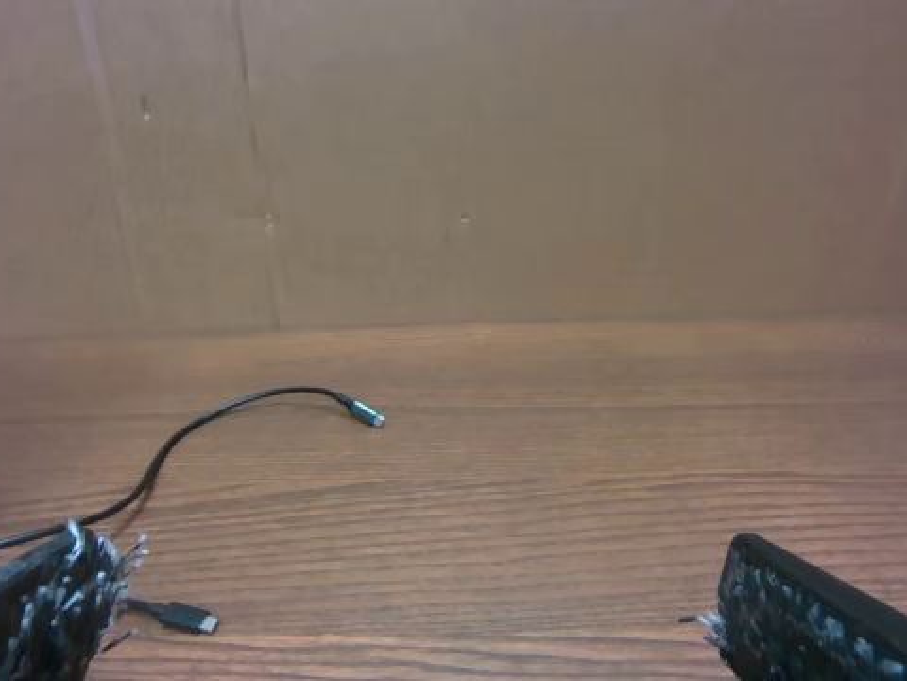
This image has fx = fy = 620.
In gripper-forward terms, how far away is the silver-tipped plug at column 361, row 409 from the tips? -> 337 mm
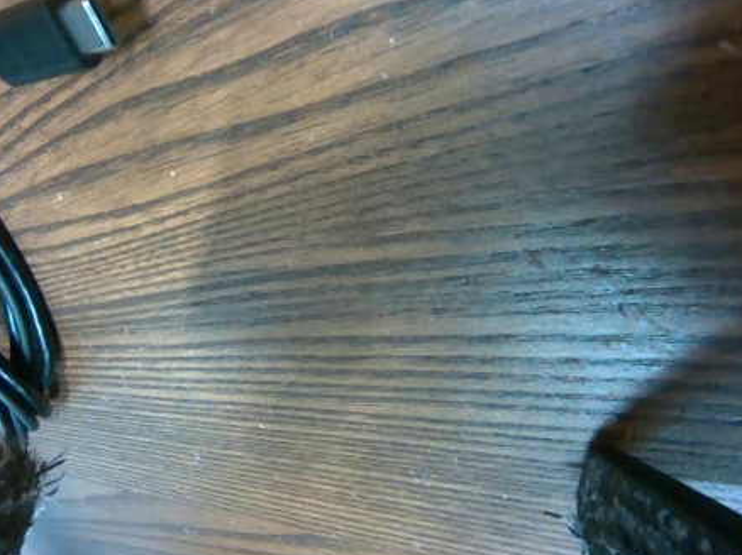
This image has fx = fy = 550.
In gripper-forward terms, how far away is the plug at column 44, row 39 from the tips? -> 30 mm
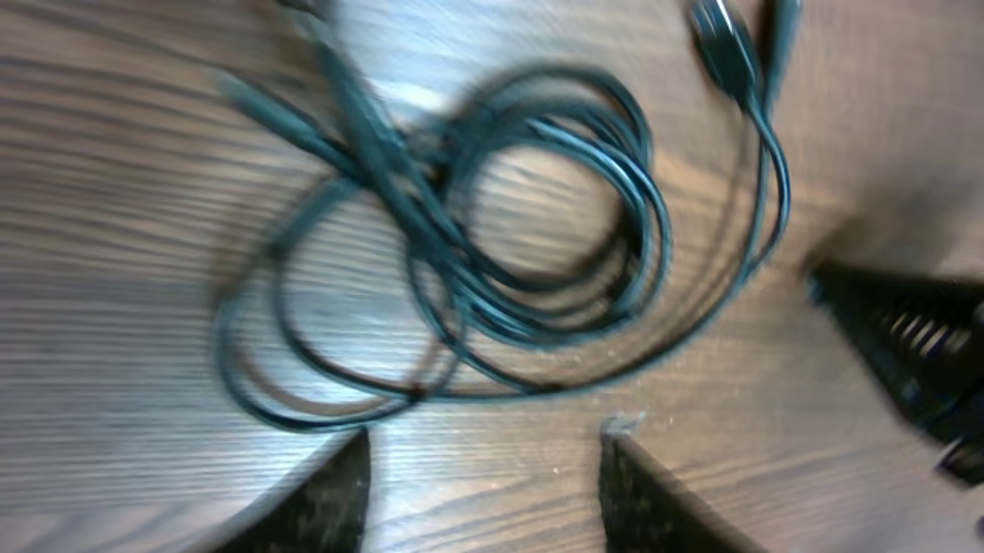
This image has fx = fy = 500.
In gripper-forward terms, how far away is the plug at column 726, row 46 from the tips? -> 137 mm
